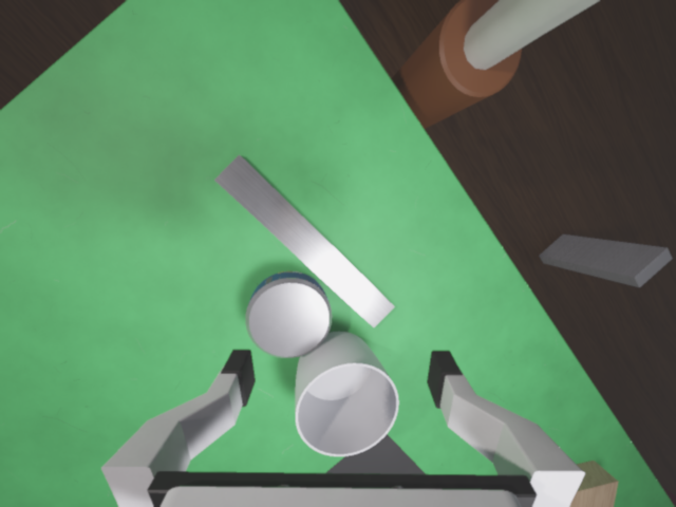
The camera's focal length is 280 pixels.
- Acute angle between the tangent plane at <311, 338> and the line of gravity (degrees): 90
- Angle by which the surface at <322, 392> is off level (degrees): 1
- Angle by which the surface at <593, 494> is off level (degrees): 0
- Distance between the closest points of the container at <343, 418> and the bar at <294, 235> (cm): 2.0
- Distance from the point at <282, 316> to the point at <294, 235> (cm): 8.2
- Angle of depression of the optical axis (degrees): 75
